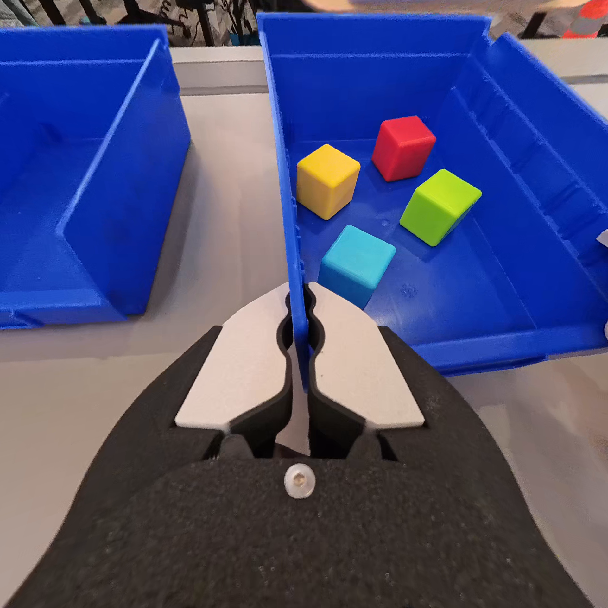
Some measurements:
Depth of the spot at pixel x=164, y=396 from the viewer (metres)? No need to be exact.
Approx. 0.07 m.
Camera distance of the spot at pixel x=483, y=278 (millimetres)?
Approx. 225 mm.
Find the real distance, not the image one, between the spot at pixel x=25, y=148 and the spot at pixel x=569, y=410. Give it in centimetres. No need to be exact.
Approx. 60 cm.
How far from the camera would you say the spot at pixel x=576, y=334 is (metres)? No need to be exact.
Approx. 0.15 m.
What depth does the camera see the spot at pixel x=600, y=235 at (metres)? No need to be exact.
Approx. 0.15 m.
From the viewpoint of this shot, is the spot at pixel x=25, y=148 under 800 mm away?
Yep.
